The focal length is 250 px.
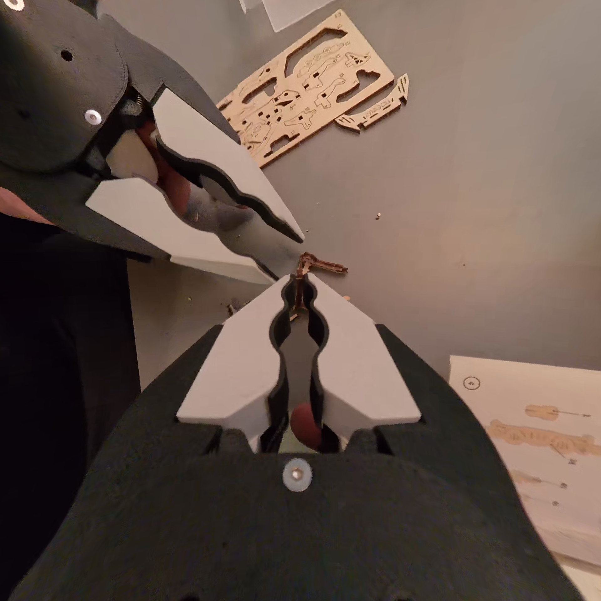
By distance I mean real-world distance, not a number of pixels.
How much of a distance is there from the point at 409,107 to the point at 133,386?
0.306 m

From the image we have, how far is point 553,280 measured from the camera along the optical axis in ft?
0.465

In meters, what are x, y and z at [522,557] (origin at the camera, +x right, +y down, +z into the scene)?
(0.038, 0.044, 0.043)

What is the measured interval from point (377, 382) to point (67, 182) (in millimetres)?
151

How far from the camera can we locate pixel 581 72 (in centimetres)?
15.5

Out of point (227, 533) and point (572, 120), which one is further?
point (572, 120)

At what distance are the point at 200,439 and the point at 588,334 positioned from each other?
192mm

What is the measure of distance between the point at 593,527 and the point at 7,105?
12.05 inches

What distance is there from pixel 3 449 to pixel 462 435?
298mm

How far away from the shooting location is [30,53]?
101 millimetres

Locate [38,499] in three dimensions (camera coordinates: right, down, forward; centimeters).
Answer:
(-20.3, 15.4, 19.6)

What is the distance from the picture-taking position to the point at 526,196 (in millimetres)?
152

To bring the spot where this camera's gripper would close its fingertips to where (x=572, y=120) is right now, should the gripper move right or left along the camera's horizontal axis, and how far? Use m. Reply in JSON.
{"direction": "right", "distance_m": 0.164}

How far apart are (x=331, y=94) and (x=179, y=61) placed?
0.602ft

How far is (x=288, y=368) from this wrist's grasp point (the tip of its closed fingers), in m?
0.067

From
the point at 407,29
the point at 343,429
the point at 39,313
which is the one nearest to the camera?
the point at 343,429

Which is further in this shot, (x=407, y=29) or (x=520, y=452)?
(x=407, y=29)

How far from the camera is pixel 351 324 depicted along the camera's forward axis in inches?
3.75

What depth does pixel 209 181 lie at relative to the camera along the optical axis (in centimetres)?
16.3

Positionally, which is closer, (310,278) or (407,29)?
(310,278)

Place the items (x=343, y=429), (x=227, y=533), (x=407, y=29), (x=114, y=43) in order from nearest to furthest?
(x=227, y=533), (x=343, y=429), (x=114, y=43), (x=407, y=29)

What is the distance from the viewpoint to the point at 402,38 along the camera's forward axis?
0.193 m

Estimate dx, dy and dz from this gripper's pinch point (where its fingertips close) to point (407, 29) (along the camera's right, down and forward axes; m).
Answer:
(0.082, -0.193, 0.041)

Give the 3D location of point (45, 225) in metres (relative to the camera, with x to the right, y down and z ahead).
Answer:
(-0.259, -0.076, 0.256)

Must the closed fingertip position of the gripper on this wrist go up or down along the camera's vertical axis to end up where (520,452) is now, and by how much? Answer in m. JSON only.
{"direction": "down", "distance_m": 0.083}

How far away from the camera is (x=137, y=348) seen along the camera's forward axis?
0.213 metres

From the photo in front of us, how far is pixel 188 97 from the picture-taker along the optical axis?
0.420 ft
